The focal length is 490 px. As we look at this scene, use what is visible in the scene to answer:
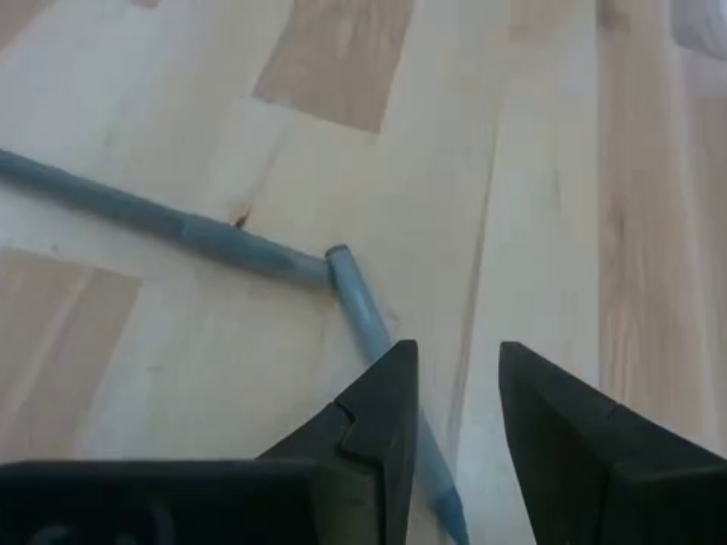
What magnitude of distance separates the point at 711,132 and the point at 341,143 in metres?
0.170

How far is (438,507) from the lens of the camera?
0.127m

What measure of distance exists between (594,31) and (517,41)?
46 mm

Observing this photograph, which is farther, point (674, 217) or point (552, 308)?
point (674, 217)

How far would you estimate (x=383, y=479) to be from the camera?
0.059m

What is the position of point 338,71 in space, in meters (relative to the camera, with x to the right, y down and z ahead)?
(-0.009, -0.075, 0.187)

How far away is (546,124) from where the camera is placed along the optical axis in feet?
0.634

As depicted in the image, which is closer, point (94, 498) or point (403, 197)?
point (94, 498)

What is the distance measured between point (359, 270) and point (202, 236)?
0.046 meters

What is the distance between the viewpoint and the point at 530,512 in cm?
8.4

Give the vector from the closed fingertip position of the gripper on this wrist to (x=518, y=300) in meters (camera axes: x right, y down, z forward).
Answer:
(0.029, -0.010, 0.050)

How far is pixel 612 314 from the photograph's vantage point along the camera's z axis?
0.526 feet

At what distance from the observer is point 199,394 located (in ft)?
0.431

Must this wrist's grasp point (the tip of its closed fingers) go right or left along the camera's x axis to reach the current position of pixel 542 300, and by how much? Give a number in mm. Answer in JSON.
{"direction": "right", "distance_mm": 38}

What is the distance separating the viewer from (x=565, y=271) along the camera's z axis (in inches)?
6.48

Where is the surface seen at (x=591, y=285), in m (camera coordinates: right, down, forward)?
(0.079, 0.004, 0.164)

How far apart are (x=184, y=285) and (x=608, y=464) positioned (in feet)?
0.390

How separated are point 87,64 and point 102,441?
122 mm

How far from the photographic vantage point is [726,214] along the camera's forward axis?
189 mm

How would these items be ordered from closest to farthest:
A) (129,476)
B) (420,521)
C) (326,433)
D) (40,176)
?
1. (129,476)
2. (326,433)
3. (420,521)
4. (40,176)

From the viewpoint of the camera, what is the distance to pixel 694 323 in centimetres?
16.3

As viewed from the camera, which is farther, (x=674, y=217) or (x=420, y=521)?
(x=674, y=217)

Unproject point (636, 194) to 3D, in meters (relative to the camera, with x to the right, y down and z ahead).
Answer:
(0.108, -0.031, 0.185)

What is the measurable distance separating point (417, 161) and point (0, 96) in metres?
0.130

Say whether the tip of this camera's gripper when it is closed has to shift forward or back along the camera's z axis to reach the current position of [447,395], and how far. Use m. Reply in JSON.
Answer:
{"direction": "forward", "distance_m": 0.033}

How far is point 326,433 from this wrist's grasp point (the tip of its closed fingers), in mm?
50

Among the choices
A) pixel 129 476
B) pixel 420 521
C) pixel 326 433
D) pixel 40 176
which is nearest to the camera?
pixel 129 476
